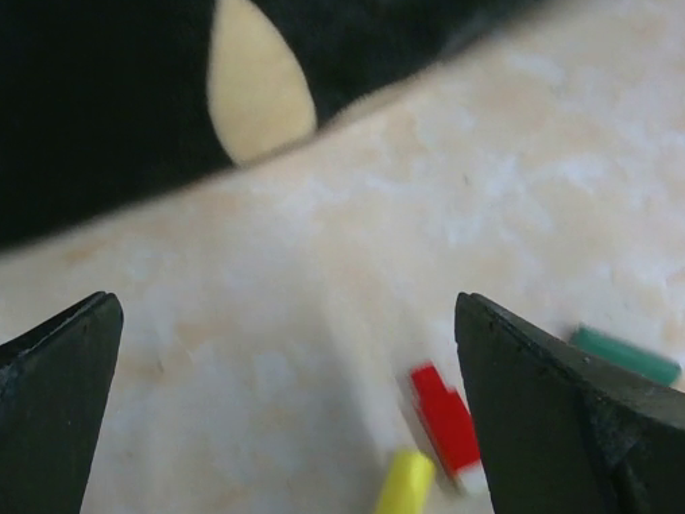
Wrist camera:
Of the spot at <317, 105> and the spot at <259, 27>, is the latter farther from the camera? no
How far from the camera would you say the spot at <593, 266> is? Use inches. Tell me briefly. Approximately 8.7 inches.
What is the direct line distance between the spot at <317, 99> and the spot at <486, 506>? Use inches. Tell me briefly. roughly 6.1 inches
Which of the spot at <16, 347> and the spot at <486, 506> is at the front, depth-wise? Tell me briefly. The spot at <16, 347> is nearer the lens.
Say the depth of the spot at <317, 99>. Use inches. Tell me briefly. The spot at <317, 99> sits about 9.0 inches away.
What's the range from the camera to the spot at <345, 142>? Use inches. Tell me briefly. About 9.7 inches.
